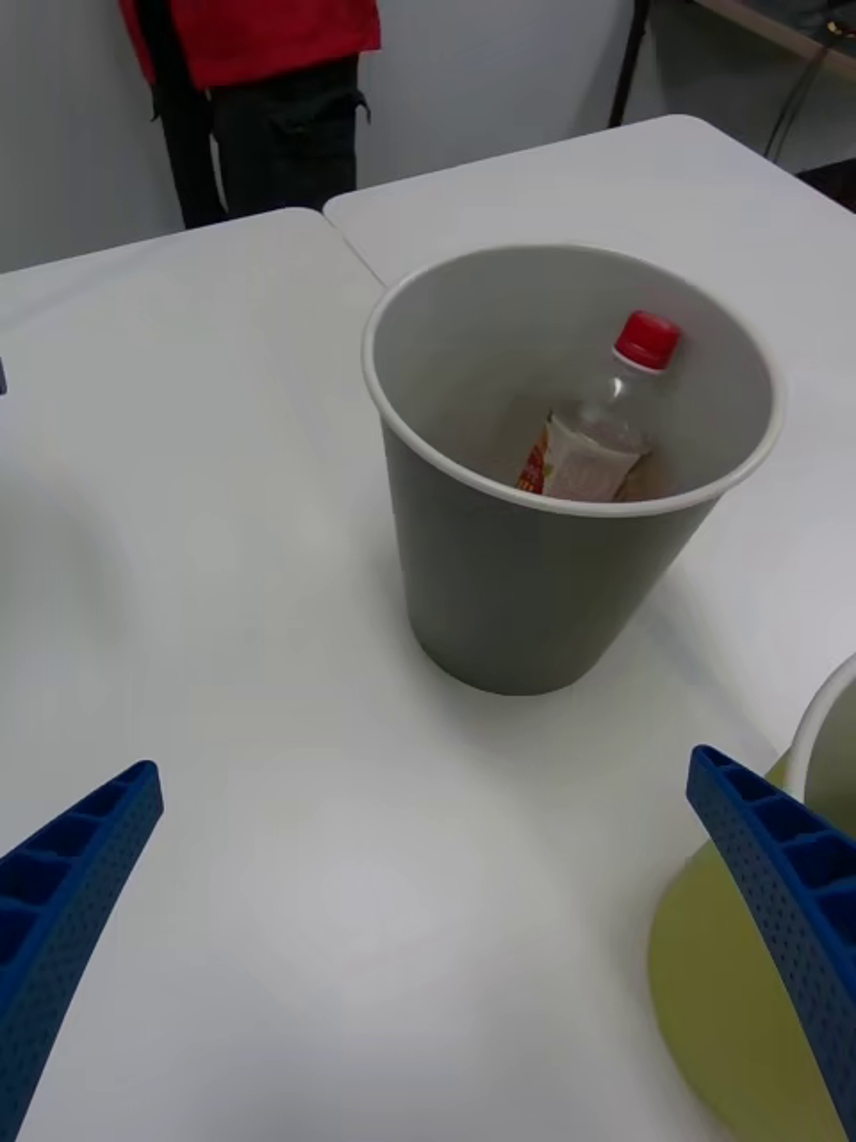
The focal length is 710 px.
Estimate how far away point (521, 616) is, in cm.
38.0
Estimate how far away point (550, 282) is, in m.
0.417
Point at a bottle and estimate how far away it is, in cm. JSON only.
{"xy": [596, 450], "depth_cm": 40.3}
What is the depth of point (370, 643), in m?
0.505
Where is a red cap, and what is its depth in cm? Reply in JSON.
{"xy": [642, 339], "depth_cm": 38.6}
